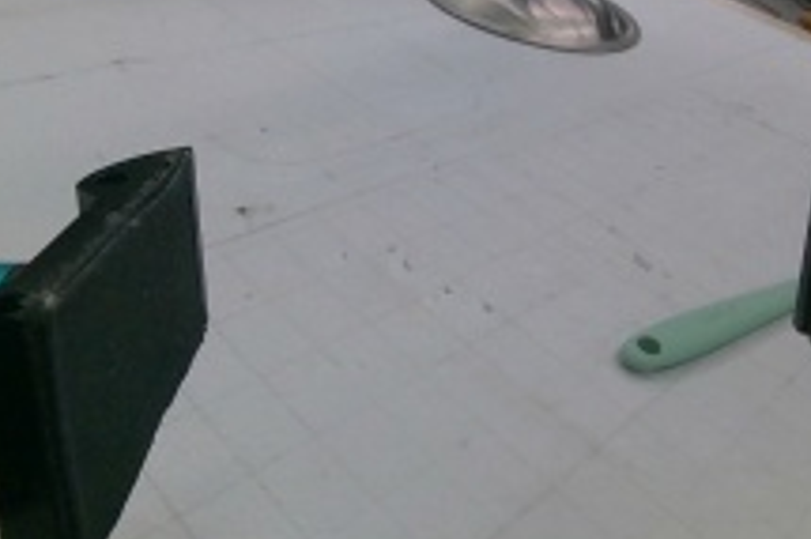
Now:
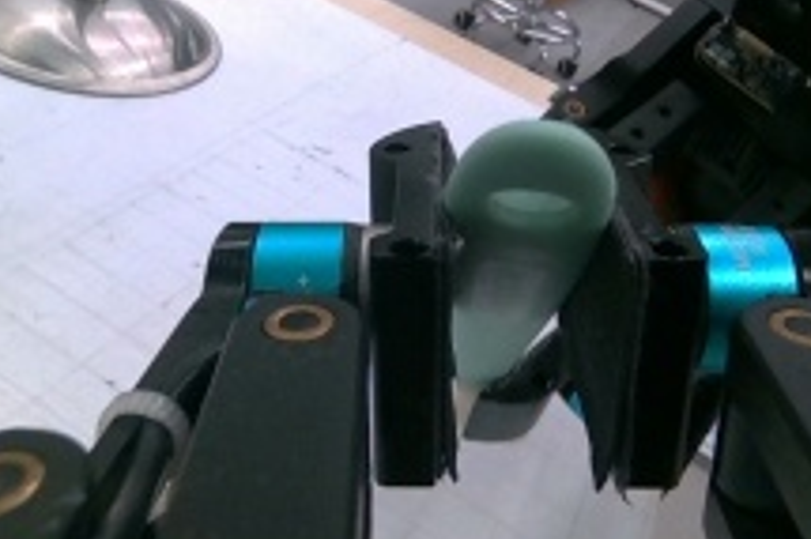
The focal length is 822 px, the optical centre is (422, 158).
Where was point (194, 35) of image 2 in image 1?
[615, 17]
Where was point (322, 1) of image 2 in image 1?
[716, 5]
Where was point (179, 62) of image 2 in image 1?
[604, 34]
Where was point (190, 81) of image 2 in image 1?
[619, 47]
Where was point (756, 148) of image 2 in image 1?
out of view
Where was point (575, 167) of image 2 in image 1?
moved
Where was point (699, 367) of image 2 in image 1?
on the gripper
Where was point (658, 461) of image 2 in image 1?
on the gripper
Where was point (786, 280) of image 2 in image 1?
on the gripper
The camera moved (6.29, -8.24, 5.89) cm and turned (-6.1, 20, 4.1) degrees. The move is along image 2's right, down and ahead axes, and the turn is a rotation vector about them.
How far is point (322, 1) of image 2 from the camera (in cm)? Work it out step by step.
Same point in image 1: (716, 5)
Lens distortion: small
Without the rotation = (716, 5) rotated by (6.1, -20, -4.1) degrees = (407, -87)
Parallax in y = -87 - 1 = -88 px
Pixels from centre = -87 - 158 = -245 px
Depth = (focal length * move down - pixels from centre * move ahead) / parallax = (822 * (-8.24) - (-245) * 5.89) / (-88) = (-6773.28 - (-1443.05)) / (-88) = -5330.23 / (-88) = 60.6 cm
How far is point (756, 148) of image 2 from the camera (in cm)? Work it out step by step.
Same point in image 1: out of view, so can't triangulate
Estimated depth ~ 18.8 cm
